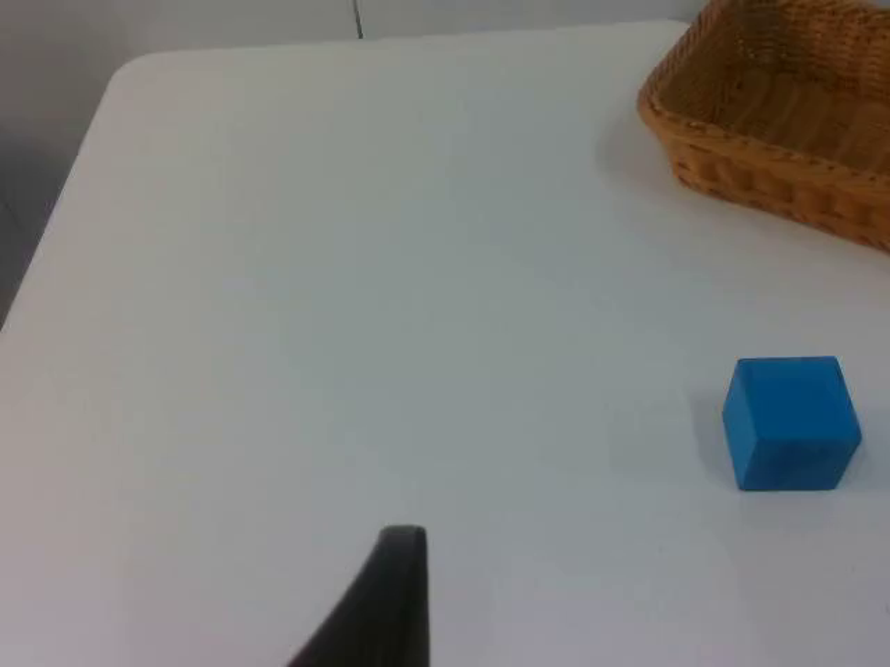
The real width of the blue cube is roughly 7 cm.
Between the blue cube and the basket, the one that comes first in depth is the blue cube.
